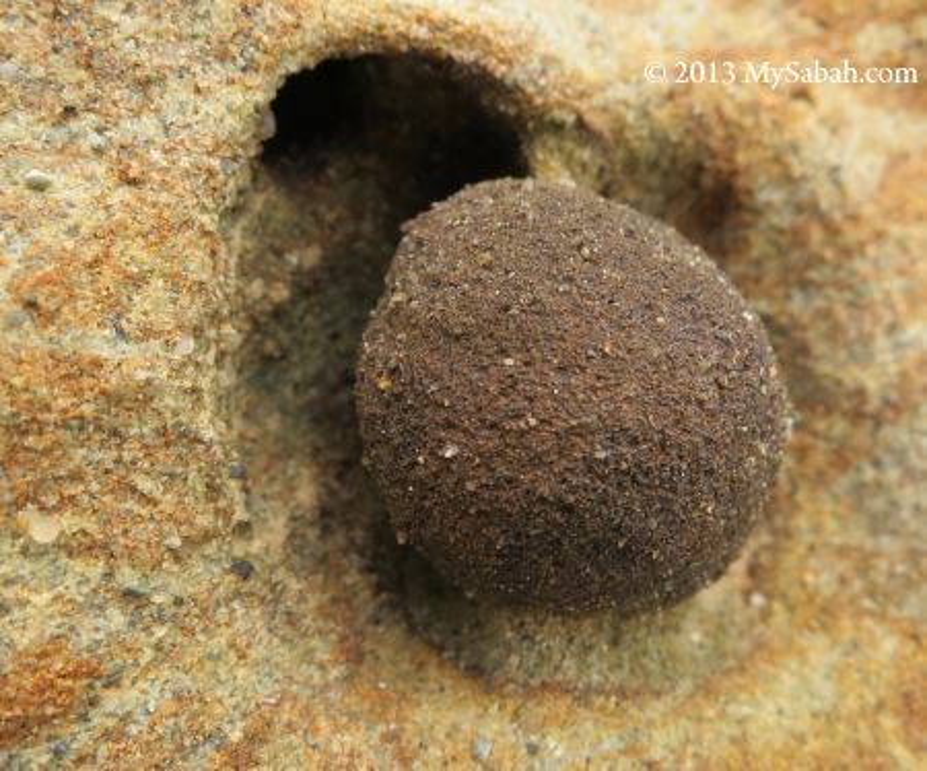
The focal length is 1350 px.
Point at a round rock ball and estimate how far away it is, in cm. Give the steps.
Pixel: (567, 403)
Edge pixels: (410, 225), (719, 572)
Apparent span = sqrt((719 - 410)^2 + (572 - 225)^2) = 465 px
Real span: about 4.0 cm
Distance = focal length * real span / apparent span = 1350 * 4.0 / 465 = 11.6 cm
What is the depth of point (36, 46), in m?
0.12
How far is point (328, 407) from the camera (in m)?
0.14
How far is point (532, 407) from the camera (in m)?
0.11
